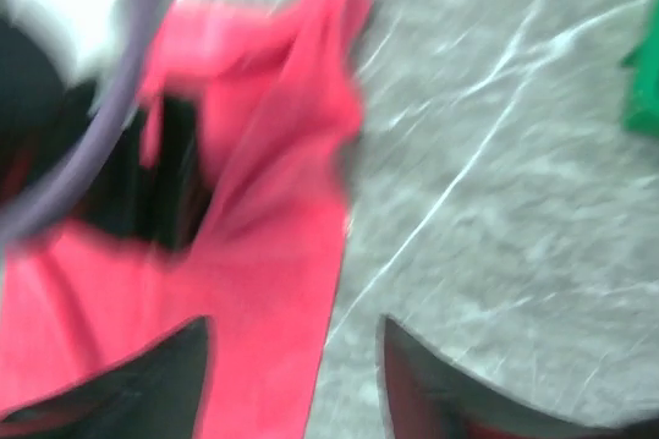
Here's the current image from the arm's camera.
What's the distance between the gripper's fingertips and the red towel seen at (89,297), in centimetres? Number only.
27.9

